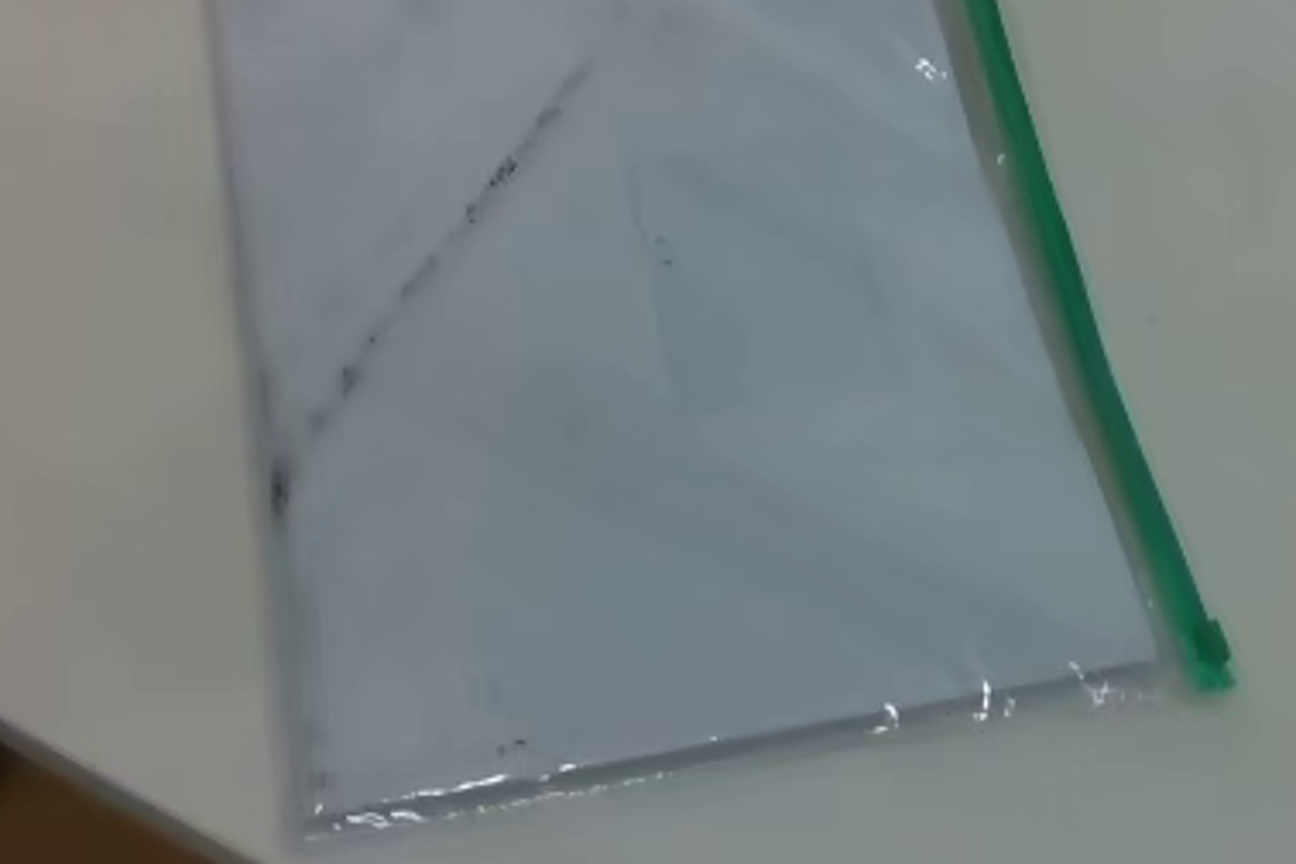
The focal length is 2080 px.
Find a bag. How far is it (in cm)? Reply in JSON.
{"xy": [656, 351], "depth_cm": 58.9}
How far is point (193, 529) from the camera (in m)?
0.549
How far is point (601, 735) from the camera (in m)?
0.524
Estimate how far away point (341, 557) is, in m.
0.547
